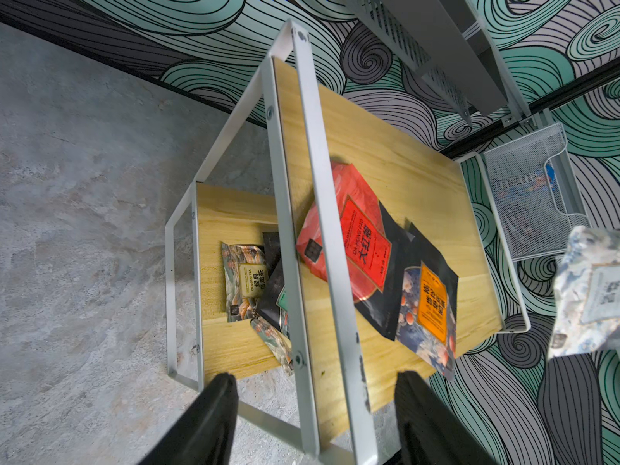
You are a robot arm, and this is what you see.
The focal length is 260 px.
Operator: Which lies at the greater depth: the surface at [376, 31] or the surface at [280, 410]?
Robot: Probably the surface at [280, 410].
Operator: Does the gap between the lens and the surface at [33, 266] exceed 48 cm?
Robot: no
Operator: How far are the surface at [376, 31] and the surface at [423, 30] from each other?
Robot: About 5.2 cm.
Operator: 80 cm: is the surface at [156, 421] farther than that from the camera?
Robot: no
